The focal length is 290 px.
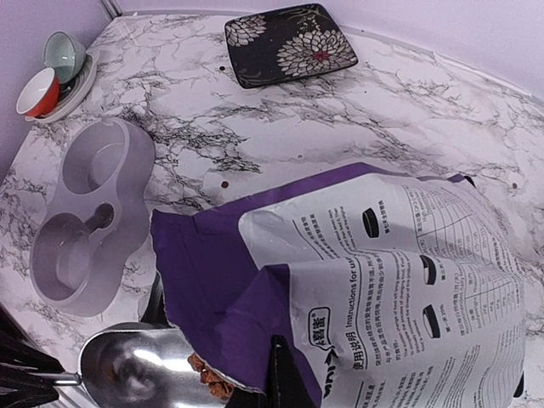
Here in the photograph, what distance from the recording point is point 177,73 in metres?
0.476

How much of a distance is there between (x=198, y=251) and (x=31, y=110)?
56.2 cm

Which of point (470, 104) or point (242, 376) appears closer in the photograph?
point (242, 376)

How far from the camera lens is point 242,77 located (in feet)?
1.371

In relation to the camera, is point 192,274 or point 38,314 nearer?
point 192,274

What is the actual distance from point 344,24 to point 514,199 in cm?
43.2

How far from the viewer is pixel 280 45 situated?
0.455m

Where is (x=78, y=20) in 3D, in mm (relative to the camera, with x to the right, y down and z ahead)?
(-482, -467, 551)

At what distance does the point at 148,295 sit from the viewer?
0.344 m

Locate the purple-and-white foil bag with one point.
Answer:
[382, 281]

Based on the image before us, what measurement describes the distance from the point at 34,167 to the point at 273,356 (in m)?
0.607

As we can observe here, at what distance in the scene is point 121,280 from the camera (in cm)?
35.5

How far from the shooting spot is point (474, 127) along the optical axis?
368 mm

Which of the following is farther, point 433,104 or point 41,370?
point 433,104

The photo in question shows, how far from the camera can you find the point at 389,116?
1.281 ft

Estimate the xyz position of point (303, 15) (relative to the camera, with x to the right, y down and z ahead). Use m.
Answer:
(0.073, -0.348, 0.471)

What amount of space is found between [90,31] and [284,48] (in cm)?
53.8

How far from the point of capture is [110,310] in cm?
34.2
